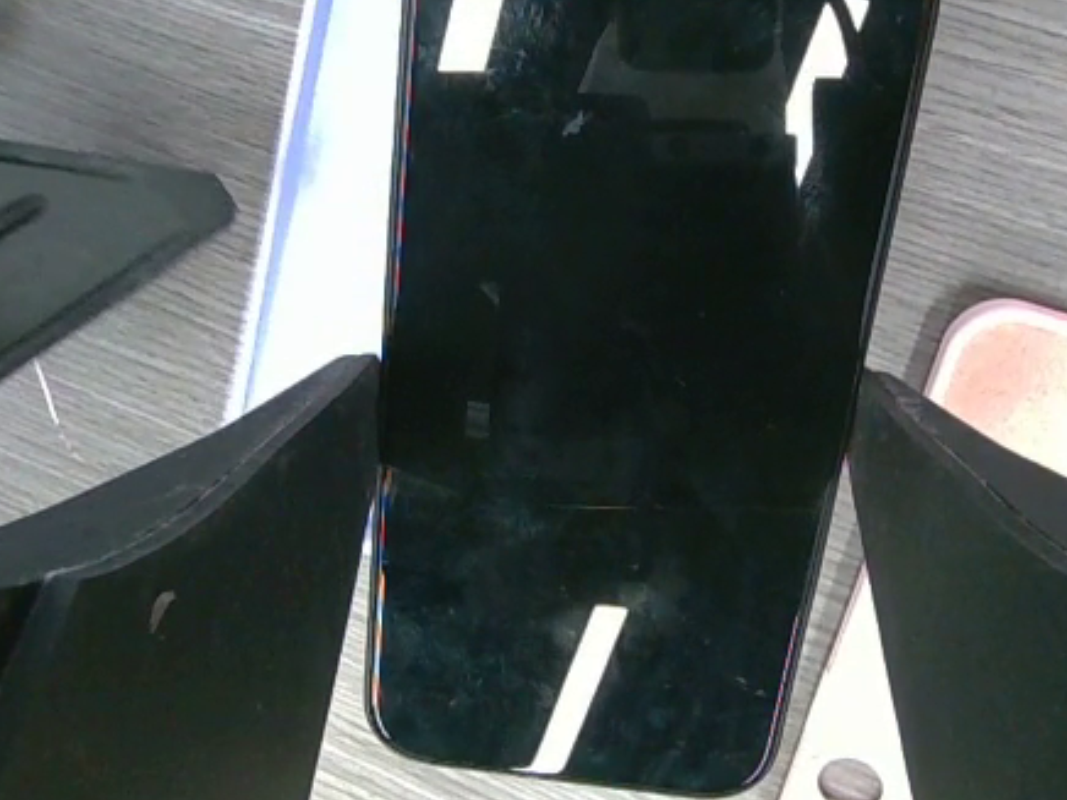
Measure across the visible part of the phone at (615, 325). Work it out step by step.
Real size ≈ 6.9 cm
Endpoints: (387, 294), (859, 359)
Size in the image = √((859 − 387)² + (359 − 294)²) = 476 px
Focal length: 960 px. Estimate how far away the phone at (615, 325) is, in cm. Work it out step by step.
Depth = focal length × real size ÷ size in the image = 960 × 6.9 ÷ 476 = 13.9 cm
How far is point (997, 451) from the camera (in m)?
0.106
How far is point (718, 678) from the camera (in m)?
0.152
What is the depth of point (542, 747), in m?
0.156
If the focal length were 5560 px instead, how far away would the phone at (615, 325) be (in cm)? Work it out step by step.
Depth = focal length × real size ÷ size in the image = 5560 × 6.9 ÷ 476 = 80.6 cm
